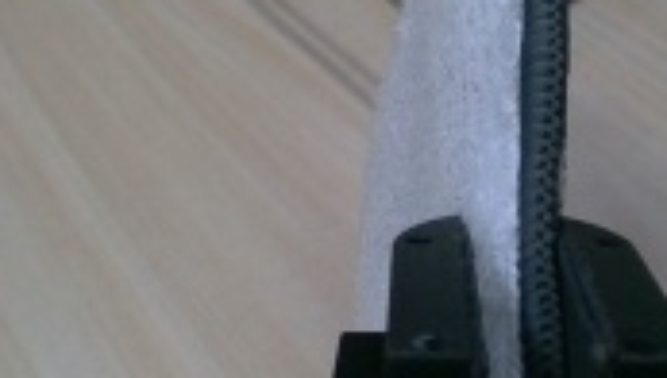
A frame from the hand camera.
(1) depth check: the spot at (156, 237) vs the spot at (55, 75), which is farther
Reply in plain English.
Solution: The spot at (55, 75) lies farther out.
(2) Please give distance of the insole at (480, 125) from the spot at (449, 187). Answer in centimetres. Reply in plain English.
Solution: Around 1.2 cm, point to point.
(3) How far is the insole at (480, 125) from me, looking through this camera, in centimetres? Reply in plain English.
Solution: 11.9 cm or so.
(4) What's the camera depth reading for the spot at (418, 279), in centimetres? Reply in plain English.
Solution: I'd say 8.9 cm.
